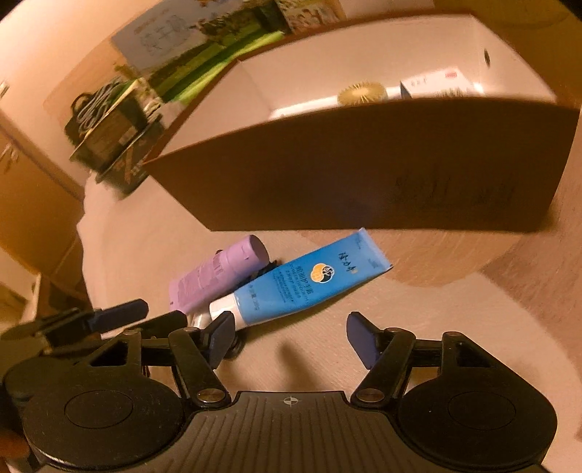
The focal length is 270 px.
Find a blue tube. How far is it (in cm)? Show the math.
Position in the image: (310, 282)
Opposite edges: (288, 262), (308, 308)
Size in pixels = √((308 − 288)² + (308 − 262)²) = 50 px
Real size ≈ 4.0 cm
Distance = focal length × real size / size in pixels = 270 × 4.0 / 50 = 21.6 cm
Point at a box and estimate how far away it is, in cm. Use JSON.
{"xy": [364, 171], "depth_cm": 16.3}
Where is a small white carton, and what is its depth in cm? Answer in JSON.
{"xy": [437, 84], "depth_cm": 17.2}
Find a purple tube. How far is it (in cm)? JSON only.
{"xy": [219, 273], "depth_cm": 20.8}
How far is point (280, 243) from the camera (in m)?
0.257
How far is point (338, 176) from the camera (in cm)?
17.5
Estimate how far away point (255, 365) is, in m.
0.205
